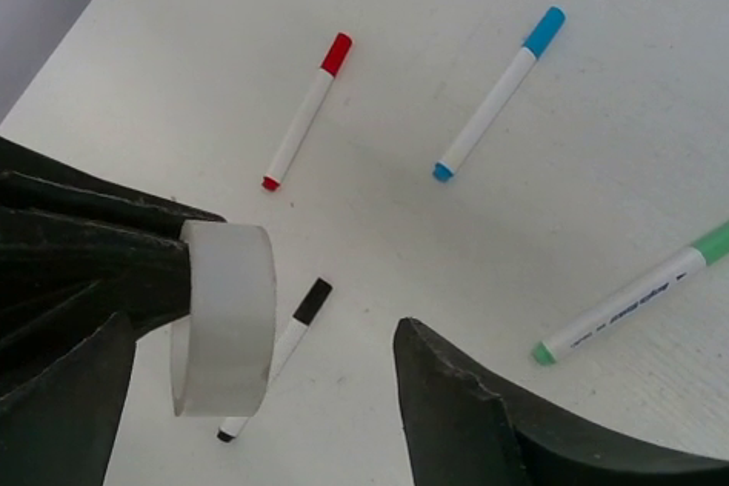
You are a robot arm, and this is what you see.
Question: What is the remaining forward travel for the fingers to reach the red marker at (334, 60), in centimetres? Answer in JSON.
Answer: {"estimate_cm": 30.1}

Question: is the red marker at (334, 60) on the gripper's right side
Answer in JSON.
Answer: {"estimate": true}

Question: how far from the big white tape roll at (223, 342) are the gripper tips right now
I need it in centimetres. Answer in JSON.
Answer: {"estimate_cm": 1.5}

